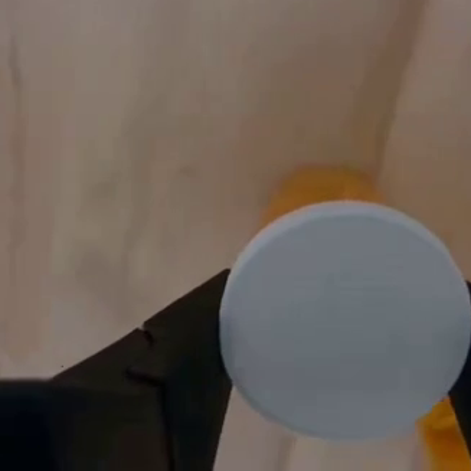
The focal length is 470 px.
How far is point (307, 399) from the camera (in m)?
0.083
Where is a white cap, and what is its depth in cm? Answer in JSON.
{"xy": [346, 311], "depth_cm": 7.9}
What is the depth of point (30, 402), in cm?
3.5
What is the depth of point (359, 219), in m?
0.077
